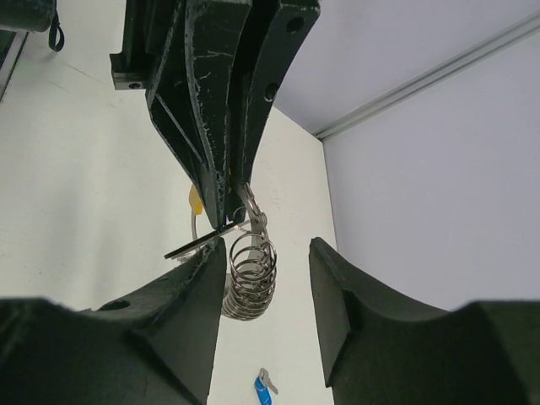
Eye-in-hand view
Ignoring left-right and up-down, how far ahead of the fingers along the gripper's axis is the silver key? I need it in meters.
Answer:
0.036 m.
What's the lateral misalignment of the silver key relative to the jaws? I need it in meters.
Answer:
Left by 0.008 m.
